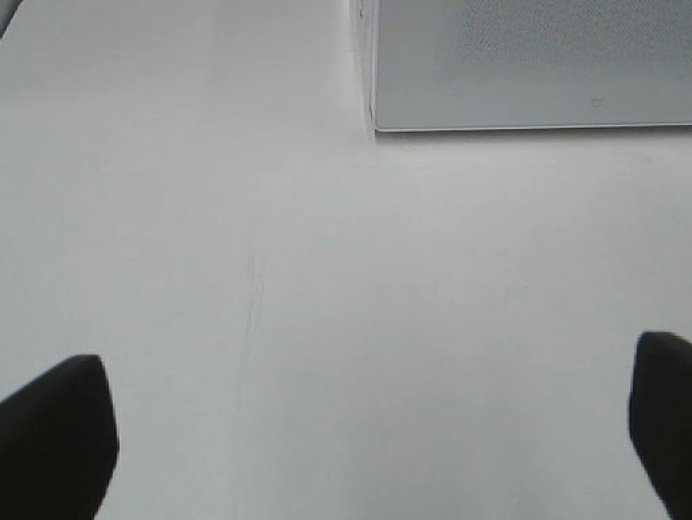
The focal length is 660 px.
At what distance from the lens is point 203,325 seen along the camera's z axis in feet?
1.397

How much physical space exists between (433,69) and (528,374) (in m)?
0.222

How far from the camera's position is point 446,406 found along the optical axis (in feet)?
1.273

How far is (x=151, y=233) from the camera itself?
18.67 inches

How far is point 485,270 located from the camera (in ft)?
1.467

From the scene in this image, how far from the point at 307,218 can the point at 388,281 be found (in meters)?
0.081

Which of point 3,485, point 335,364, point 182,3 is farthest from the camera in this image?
point 182,3

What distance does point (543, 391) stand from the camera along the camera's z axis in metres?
0.392

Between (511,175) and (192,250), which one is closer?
(192,250)

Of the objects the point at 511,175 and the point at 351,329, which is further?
the point at 511,175

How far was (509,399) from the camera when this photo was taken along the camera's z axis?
15.35 inches

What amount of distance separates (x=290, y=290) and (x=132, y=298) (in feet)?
0.334

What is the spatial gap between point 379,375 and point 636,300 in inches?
6.97

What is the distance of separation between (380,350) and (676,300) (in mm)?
197

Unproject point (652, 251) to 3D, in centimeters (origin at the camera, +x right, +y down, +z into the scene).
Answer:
(21.2, -0.6, 45.3)

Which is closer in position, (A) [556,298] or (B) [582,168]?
(A) [556,298]

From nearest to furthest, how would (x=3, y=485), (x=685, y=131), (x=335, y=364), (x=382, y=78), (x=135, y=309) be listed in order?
(x=3, y=485) < (x=335, y=364) < (x=135, y=309) < (x=382, y=78) < (x=685, y=131)

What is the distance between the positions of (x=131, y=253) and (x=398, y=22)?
0.787 ft

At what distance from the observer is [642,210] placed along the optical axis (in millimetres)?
477

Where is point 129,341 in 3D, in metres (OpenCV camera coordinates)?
(-0.133, 0.050, 0.420)

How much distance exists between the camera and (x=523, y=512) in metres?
0.351

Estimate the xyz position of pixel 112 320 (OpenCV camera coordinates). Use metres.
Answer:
(-0.147, 0.038, 0.430)

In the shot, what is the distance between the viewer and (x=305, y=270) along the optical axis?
0.451 metres
